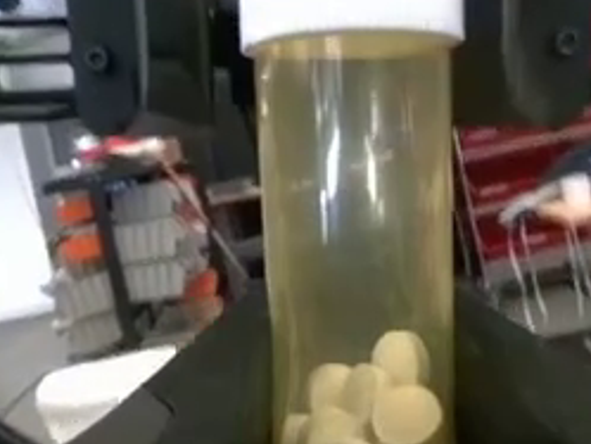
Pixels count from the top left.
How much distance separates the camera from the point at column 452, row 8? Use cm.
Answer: 9.3
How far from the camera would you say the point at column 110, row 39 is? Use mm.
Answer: 159
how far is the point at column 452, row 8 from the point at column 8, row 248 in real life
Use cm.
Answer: 533.8
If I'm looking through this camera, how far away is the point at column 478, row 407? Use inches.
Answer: 3.3
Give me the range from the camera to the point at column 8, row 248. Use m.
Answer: 5.063
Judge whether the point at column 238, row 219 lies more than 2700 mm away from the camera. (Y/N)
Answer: Y
